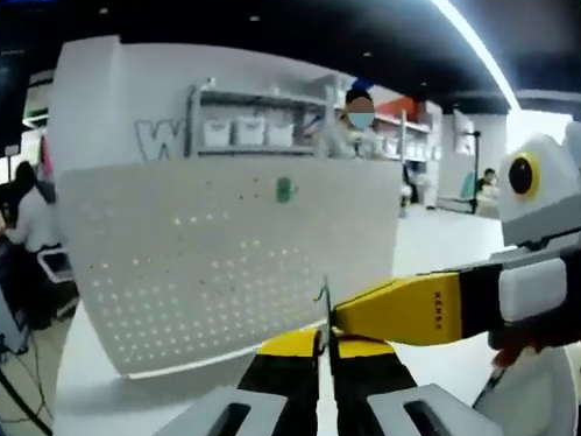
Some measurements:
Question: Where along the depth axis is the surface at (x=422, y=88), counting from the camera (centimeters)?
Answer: Around 371.5cm.

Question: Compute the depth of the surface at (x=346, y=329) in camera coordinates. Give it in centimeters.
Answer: Somewhere near 8.9cm.

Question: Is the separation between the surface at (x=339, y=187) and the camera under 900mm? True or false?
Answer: True

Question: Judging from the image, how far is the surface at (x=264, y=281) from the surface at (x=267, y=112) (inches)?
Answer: Around 110.5in, point to point.

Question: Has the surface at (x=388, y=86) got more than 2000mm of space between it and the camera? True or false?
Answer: True

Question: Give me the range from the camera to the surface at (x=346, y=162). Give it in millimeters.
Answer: Depth: 484mm.

